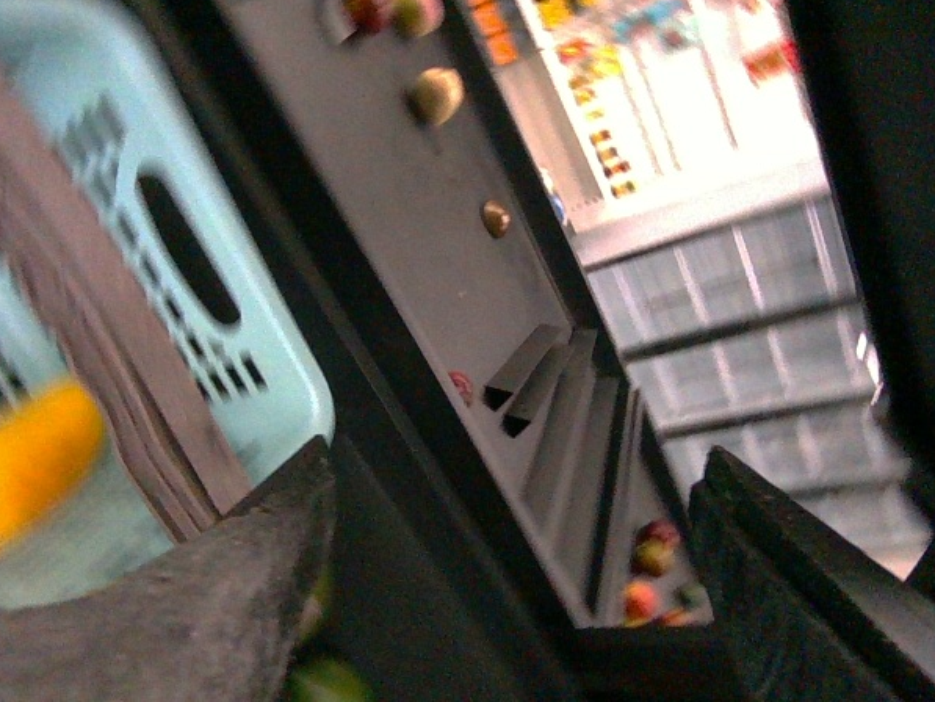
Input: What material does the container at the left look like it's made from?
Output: Plastic
Input: How far do I need to slide sideways to line up with the handle at <93, 343>? [m]
Output: That's 0.107 m left.
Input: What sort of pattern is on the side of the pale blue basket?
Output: Rows of small rectangular holes
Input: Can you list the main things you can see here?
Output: Basket, orange object, fruit-like items, grey surface, shelves, gripper fingers
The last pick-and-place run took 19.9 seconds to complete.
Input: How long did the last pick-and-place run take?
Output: 19.9 seconds
Input: How deep is the handle at <93, 343> relative to the fingertips, in the gripper's pointing direction? [m]
Output: Looks like 0.063 m.
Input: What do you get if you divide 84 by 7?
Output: Dividing 84 by 7 gives 12.
